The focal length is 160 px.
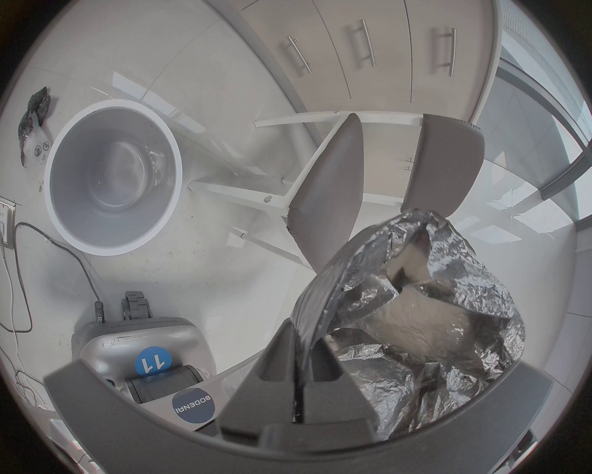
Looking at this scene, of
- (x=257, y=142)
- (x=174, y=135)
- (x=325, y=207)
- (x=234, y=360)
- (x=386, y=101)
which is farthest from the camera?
(x=234, y=360)

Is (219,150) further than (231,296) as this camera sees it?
No

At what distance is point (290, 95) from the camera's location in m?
0.620

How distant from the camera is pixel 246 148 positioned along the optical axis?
1.932 feet

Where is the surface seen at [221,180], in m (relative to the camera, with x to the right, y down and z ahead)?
(-0.281, -0.213, 0.552)

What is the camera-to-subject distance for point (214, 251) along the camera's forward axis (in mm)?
623

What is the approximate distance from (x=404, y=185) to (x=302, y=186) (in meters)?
0.988

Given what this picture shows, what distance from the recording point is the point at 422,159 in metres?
0.345

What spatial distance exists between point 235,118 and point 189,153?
0.740 ft

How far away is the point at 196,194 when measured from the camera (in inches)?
19.10

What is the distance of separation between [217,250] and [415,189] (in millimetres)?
787

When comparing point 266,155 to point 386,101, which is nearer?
point 386,101

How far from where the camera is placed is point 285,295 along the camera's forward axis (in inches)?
52.80

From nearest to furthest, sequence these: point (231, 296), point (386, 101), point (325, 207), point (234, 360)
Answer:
point (325, 207) → point (386, 101) → point (231, 296) → point (234, 360)

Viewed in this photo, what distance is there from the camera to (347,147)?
0.310 meters

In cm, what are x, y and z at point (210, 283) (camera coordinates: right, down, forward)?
(-38.6, 20.9, 65.0)

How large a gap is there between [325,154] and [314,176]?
0.200 feet

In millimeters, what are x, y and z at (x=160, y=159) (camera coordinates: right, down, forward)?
(-263, -152, 233)

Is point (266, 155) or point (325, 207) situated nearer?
point (325, 207)

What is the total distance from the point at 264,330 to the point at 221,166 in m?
1.291

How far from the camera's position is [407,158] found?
2.153 ft

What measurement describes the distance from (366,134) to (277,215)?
69.2 centimetres

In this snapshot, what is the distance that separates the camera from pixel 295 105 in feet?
2.209
